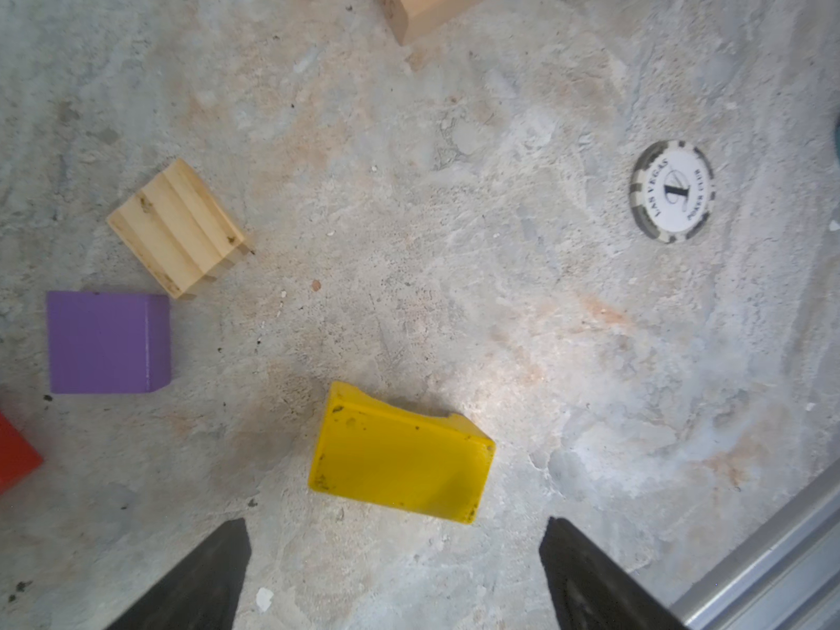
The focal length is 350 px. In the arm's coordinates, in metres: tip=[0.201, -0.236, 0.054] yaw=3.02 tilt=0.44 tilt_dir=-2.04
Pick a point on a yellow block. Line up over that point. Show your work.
Yellow block: pixel (401, 453)
Spot straight below the gripper: (382, 499)
Gap right in the picture ≈ 0.005 m
Gap up in the picture ≈ 0.014 m
Picture right, in the arm's axes = (cos(yaw), sin(yaw)) = (cos(3.02), sin(3.02)) = (-0.993, 0.121)
Picture up, in the arm's axes = (-sin(yaw), cos(yaw)) = (-0.121, -0.993)
Move = gap right × picture right + gap up × picture up = 0.005 × (-0.993, 0.121) + 0.014 × (-0.121, -0.993) = (-0.007, -0.013) m
Goal = tip + move = (0.201, -0.236) + (-0.007, -0.013) = (0.194, -0.249) m
Distance to move = √((-0.007)² + (-0.013)²) = 0.015 m
Lined up before the move (within 0.02 m)? 0.015 < 0.02, so yes
